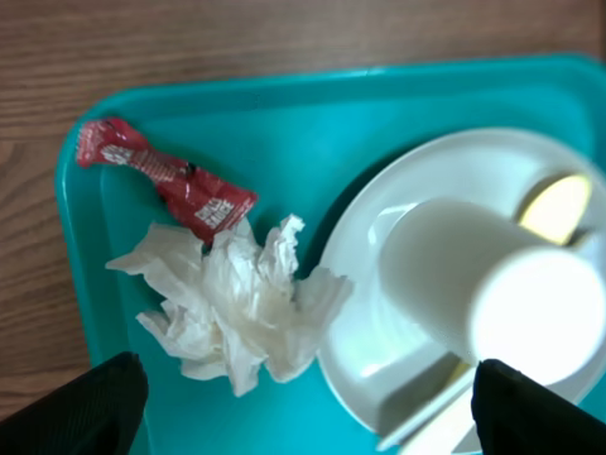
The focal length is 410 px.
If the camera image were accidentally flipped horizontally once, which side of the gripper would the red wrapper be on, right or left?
Right.
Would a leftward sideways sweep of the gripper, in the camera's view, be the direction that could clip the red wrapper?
Yes.
